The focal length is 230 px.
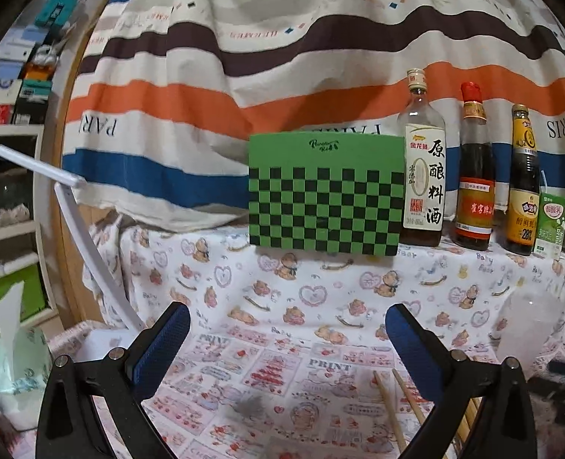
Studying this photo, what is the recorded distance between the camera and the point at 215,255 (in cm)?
31.7

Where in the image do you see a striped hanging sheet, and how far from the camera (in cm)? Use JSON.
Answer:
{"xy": [250, 80], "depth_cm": 30.3}

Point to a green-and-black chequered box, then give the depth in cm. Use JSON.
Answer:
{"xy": [327, 197], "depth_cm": 23.8}

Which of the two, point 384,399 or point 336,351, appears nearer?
point 384,399

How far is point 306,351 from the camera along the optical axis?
277 mm

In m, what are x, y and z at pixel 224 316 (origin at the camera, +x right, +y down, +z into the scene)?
(-0.087, 0.129, 0.321)

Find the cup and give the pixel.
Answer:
(528,328)

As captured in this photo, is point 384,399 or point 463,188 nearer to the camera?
point 384,399

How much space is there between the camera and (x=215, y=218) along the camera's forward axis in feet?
1.181

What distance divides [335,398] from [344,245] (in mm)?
170

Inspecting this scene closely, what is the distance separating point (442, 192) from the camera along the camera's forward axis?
24.7 cm

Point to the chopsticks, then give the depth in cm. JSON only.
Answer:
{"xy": [389, 411], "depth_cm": 16.1}

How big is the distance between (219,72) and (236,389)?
0.423 metres

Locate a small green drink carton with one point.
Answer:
(551, 227)

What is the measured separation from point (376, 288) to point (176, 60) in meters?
0.438

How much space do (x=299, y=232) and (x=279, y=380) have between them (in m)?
0.172

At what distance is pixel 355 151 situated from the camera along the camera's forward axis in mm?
220

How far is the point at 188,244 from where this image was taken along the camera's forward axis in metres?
0.326

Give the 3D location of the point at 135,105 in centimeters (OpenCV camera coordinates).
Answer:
(-25.1, -21.2, 29.4)

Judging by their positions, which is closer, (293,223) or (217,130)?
(293,223)

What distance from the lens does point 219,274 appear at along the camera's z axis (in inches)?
12.51

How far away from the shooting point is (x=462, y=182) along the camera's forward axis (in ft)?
0.832
